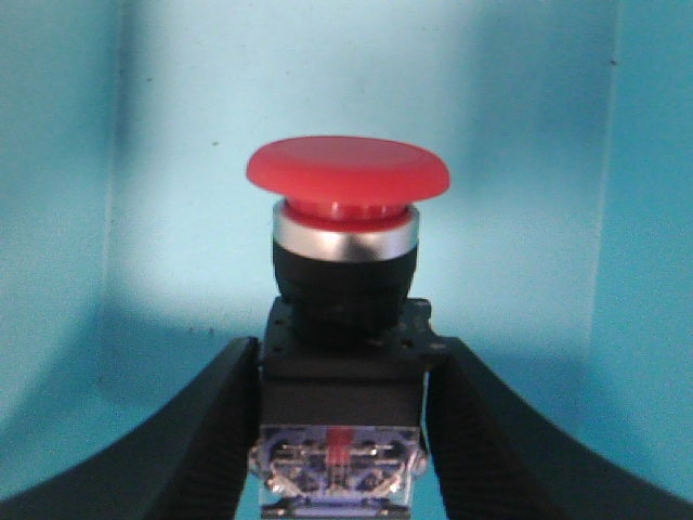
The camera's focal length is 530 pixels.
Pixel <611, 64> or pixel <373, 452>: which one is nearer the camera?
pixel <373, 452>
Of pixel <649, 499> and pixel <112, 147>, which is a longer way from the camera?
pixel <112, 147>
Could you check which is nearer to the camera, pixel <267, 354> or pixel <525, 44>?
pixel <267, 354>
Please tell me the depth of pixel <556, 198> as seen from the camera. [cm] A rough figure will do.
24 cm
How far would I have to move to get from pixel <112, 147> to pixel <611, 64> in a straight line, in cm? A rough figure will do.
23 cm
